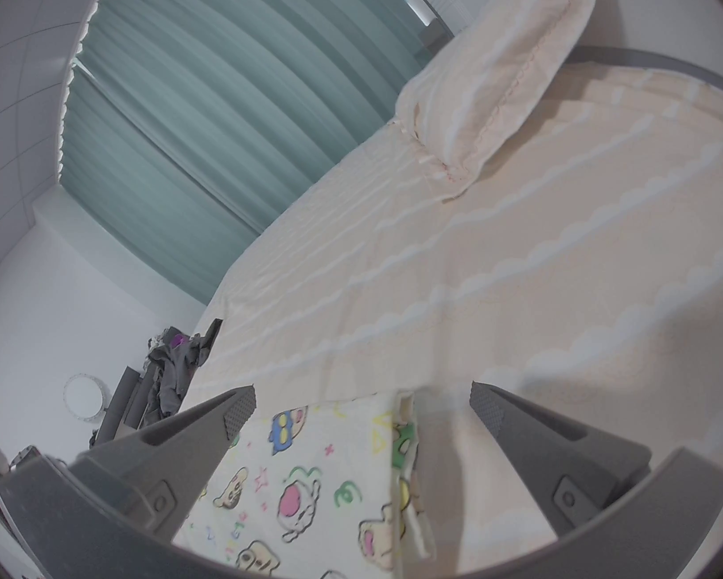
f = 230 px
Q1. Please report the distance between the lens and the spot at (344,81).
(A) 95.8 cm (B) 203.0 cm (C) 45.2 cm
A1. A

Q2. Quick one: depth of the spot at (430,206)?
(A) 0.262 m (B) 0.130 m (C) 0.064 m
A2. A

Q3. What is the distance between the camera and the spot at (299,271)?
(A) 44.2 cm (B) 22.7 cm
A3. A

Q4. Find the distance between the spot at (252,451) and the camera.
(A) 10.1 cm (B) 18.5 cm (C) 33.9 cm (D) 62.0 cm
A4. B

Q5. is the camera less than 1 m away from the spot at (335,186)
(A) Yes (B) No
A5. A

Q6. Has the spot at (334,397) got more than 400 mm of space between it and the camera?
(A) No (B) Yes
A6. A

